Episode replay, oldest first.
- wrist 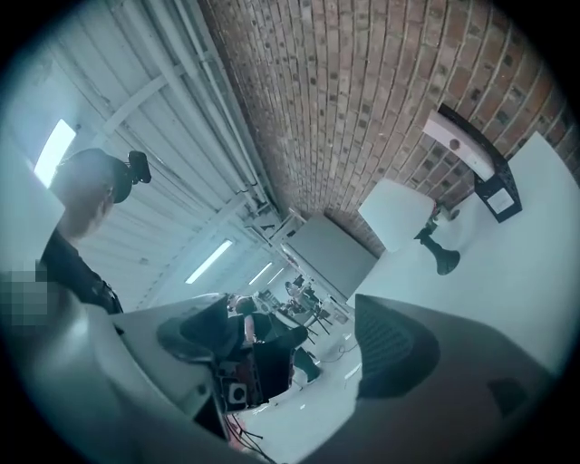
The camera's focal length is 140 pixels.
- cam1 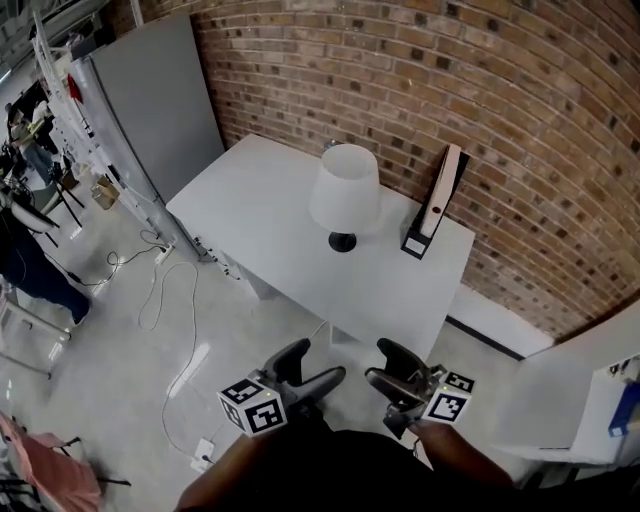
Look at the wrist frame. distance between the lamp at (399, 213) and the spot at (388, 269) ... 0.61 m
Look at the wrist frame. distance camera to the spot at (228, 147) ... 1.27 m
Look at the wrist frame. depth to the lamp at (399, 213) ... 0.30 m
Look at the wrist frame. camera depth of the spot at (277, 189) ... 2.08 m
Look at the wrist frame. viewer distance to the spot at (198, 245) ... 2.04 m
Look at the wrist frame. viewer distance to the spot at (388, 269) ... 0.73 m
